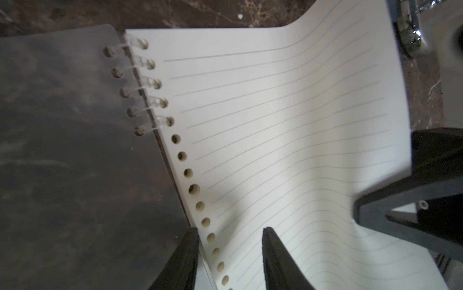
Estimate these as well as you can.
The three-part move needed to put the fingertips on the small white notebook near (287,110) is 4.4 cm to the right, 5.3 cm up and 6.0 cm forward.
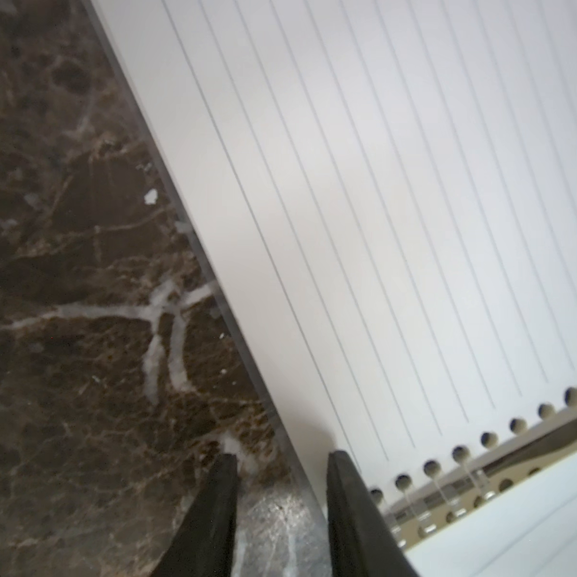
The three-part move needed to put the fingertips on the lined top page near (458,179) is 5.1 cm to the right, 7.2 cm up and 3.4 cm forward.
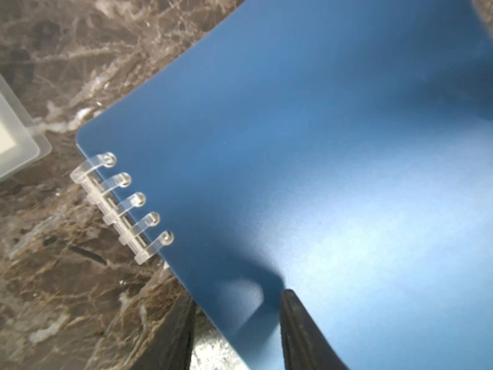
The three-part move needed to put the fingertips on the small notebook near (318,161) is 3.8 cm to the right, 5.3 cm up and 3.0 cm forward.
